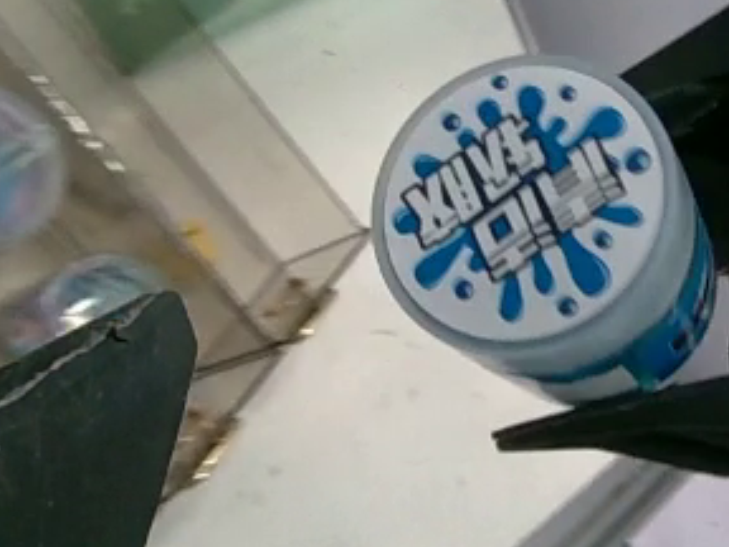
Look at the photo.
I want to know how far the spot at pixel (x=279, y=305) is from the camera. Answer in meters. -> Around 0.457 meters
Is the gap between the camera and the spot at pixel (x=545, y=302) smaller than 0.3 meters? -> Yes
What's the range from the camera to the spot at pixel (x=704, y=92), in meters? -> Around 0.235 meters
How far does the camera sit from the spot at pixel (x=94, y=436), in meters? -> Around 0.123 meters
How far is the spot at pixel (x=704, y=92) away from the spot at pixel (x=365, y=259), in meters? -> Around 0.323 meters
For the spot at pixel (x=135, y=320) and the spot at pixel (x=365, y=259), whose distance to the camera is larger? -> The spot at pixel (x=365, y=259)
